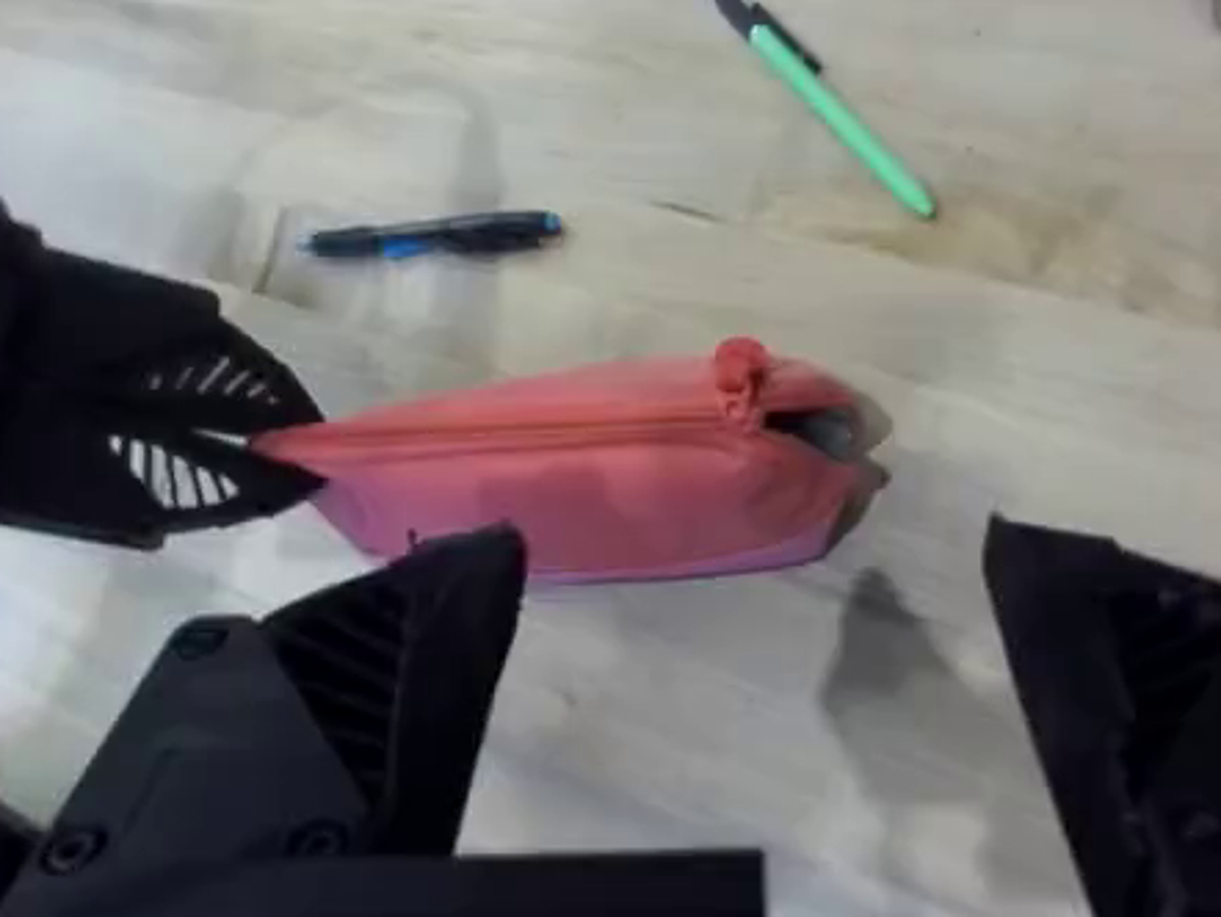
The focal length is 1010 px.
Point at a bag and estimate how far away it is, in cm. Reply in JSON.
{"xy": [587, 462], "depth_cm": 33.4}
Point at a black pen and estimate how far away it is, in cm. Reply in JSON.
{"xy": [437, 236], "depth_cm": 46.3}
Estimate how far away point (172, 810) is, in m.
0.111
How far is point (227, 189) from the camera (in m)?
0.521
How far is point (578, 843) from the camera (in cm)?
41.0
